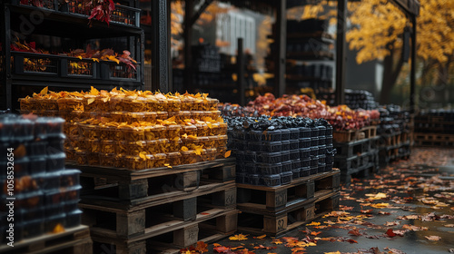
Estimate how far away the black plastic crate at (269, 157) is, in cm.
564.5
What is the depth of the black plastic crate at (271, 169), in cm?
562.1
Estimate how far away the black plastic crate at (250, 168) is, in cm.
571.9
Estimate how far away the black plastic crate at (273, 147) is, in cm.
565.2
